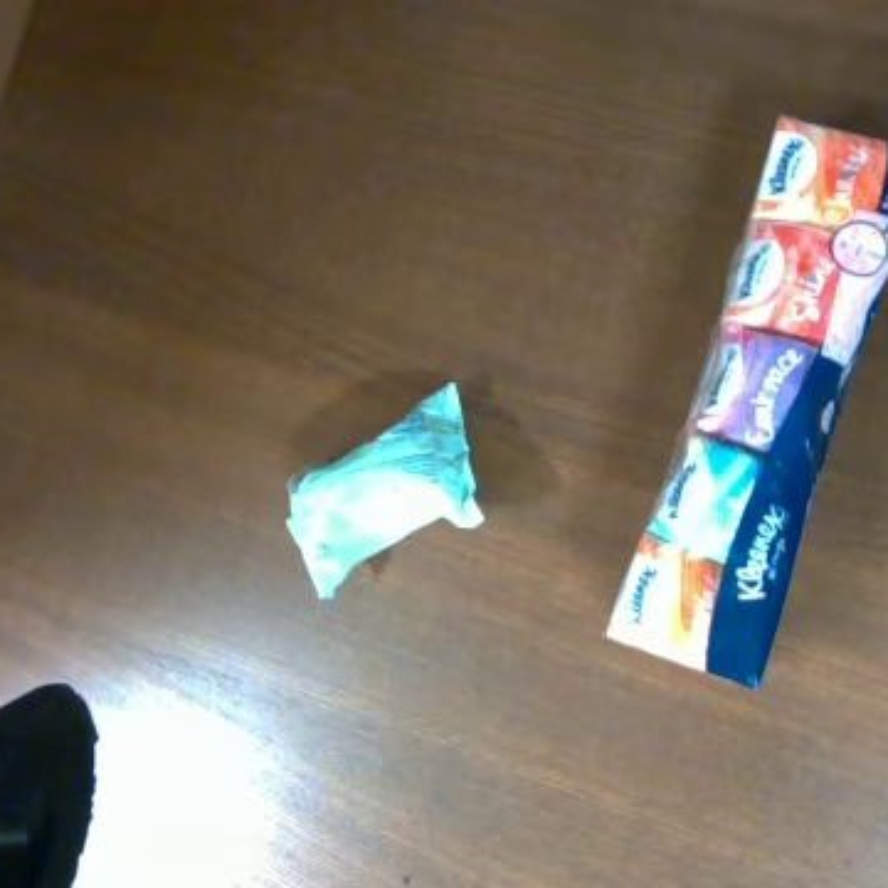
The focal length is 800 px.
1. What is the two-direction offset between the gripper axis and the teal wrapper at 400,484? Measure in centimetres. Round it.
The in-plane displacement from the gripper axis to the teal wrapper at 400,484 amounts to 7 cm to the left and 13 cm down.
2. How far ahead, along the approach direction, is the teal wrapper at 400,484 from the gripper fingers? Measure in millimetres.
The teal wrapper at 400,484 lies ahead of the gripper tips, along the gripper axis, by 299 mm.
